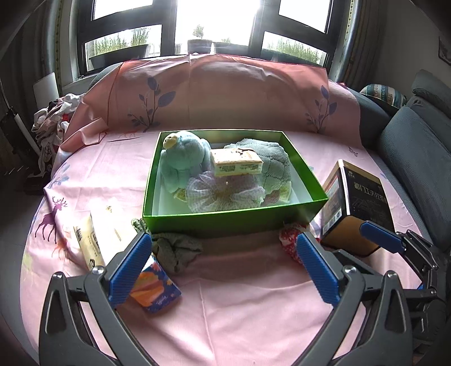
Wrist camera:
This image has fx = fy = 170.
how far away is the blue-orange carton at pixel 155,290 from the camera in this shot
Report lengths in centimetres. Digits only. 15
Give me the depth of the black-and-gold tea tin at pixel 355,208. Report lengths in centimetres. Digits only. 20
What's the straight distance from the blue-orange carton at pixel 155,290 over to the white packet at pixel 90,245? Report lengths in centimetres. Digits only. 10
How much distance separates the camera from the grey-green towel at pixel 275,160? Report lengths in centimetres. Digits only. 31
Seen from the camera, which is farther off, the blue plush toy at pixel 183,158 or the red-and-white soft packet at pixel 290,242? blue plush toy
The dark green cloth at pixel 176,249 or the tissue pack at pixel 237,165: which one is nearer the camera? dark green cloth
